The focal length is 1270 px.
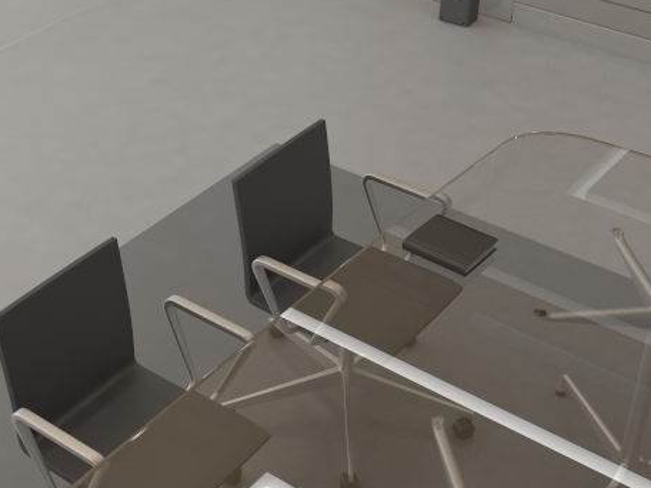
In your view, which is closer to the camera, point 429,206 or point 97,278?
point 97,278

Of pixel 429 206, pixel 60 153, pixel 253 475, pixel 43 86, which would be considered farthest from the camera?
pixel 43 86

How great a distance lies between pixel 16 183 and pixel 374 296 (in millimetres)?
2138

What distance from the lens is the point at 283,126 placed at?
5221 millimetres

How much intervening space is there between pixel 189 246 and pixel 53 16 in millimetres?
1980

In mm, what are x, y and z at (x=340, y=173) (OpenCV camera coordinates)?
(56, -274, 4930)

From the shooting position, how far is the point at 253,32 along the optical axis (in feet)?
19.5

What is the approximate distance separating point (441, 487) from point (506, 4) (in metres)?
3.86

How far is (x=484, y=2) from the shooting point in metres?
6.12

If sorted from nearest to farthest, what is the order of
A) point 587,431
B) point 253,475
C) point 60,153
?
point 253,475 < point 587,431 < point 60,153

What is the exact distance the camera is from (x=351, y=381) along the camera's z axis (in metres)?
2.86

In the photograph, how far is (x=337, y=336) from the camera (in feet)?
9.81

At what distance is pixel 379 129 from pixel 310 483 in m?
2.81

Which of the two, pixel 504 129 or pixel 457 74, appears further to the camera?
pixel 457 74

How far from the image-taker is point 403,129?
17.2 feet

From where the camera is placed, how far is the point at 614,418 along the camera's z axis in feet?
9.24

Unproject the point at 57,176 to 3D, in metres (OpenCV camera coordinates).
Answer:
(-1.04, -0.26, 4.84)

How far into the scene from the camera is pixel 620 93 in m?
5.56

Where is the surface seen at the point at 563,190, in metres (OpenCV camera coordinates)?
(0.64, -0.15, 3.55)

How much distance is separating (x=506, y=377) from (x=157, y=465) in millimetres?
812

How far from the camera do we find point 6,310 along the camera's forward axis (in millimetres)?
2874

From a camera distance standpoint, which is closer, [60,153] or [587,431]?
[587,431]

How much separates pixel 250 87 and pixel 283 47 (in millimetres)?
417
